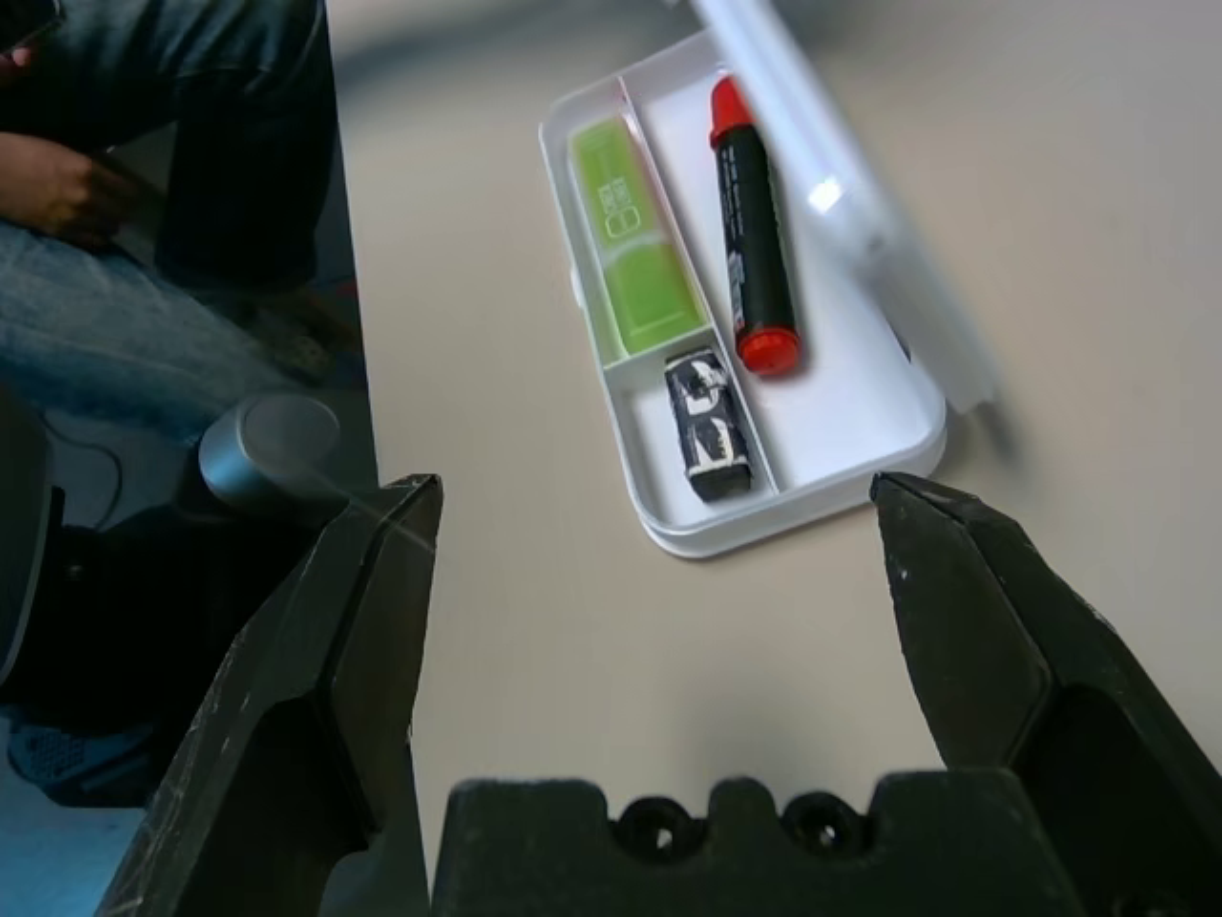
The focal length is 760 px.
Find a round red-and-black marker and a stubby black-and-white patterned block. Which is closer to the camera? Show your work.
Round red-and-black marker: pixel (753, 232), depth ≈ 23.4 cm
Stubby black-and-white patterned block: pixel (709, 425), depth ≈ 21.1 cm
Comparison: 21.1 < 23.4
Closer to the camera: stubby black-and-white patterned block
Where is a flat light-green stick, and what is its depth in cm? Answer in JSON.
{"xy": [623, 211], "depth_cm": 26.5}
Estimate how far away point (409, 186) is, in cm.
33.4
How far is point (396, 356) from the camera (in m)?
0.285
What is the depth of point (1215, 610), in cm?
15.7
